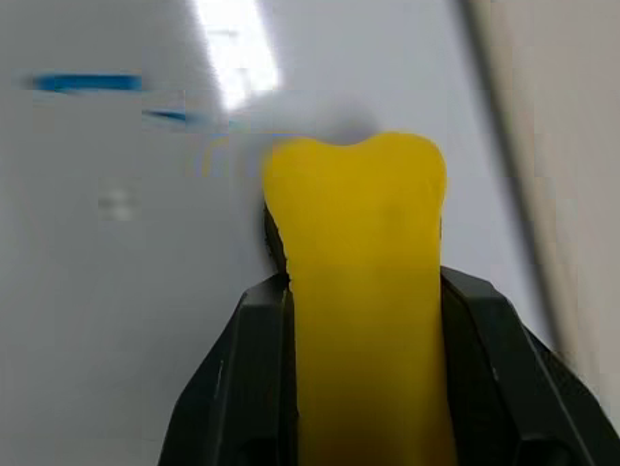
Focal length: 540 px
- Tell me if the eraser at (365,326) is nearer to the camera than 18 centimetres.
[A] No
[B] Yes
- B
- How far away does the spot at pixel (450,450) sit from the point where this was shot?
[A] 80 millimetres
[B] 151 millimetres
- A
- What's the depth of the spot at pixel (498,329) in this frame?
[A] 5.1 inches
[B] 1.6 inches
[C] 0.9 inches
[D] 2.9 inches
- D
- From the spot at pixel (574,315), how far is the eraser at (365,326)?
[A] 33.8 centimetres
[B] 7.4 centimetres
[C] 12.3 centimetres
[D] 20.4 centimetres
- B
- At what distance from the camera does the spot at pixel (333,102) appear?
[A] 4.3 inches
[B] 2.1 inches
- A
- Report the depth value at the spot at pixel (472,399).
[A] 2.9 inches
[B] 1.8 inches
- A
